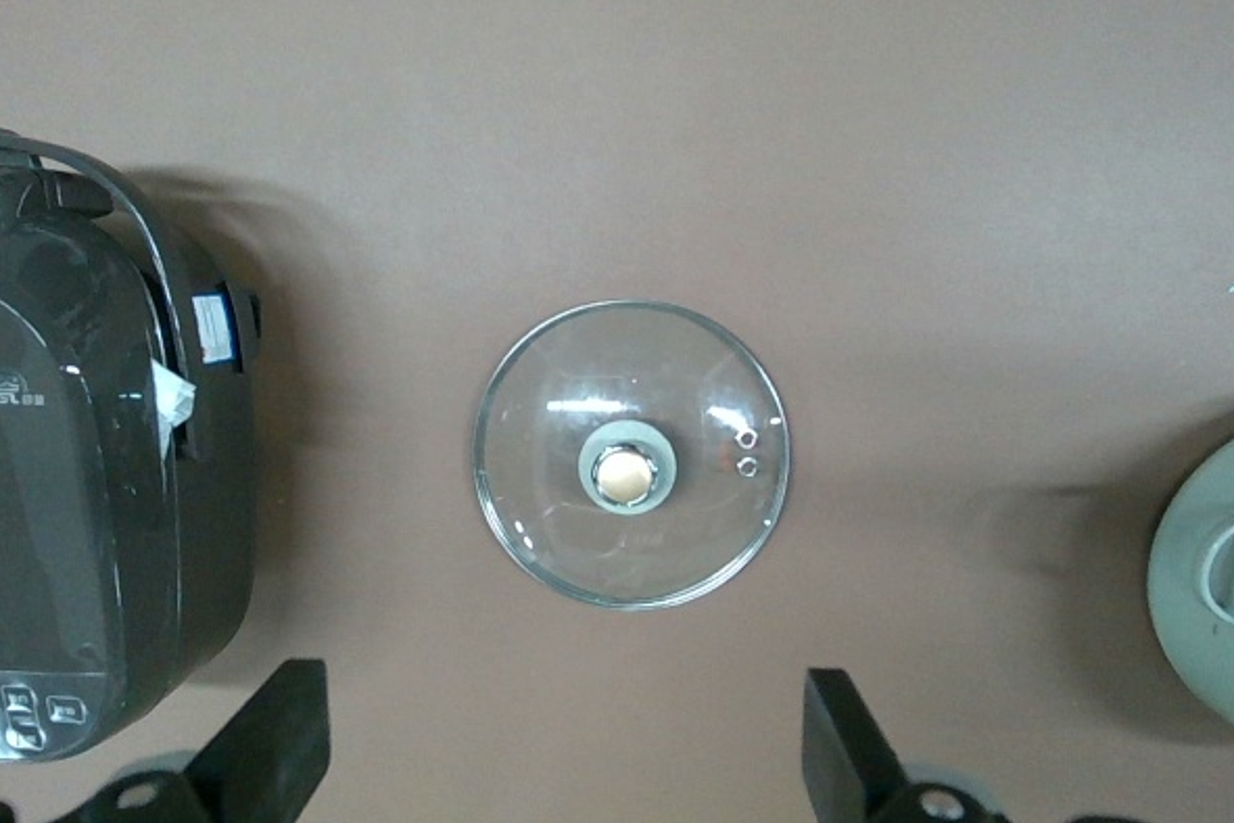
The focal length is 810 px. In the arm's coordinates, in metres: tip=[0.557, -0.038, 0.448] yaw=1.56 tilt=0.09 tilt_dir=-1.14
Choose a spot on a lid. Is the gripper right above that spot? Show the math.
Lid: pixel (631, 454)
Going straight down, the gripper lands at: (653, 412)
Error right in the picture ≈ -0.014 m
Error up in the picture ≈ -0.021 m
Picture right, in the arm's axes = (cos(yaw), sin(yaw)) = (cos(1.56), sin(1.56)) = (0.011, 1.000)
Picture up, in the arm's axes = (-sin(yaw), cos(yaw)) = (-1.000, 0.011)
Move = error right * picture right + error up * picture up = -0.014 * (0.011, 1.000) + (-0.021) * (-1.000, 0.011) = (0.021, -0.014) m
Goal = tip + move = (0.557, -0.038) + (0.021, -0.014) = (0.578, -0.052) m
Distance to move = sqrt(0.021^2 + (-0.014)^2) = 0.025 m
Lined up (within 0.02 m)? 0.025 >= 0.02, so no
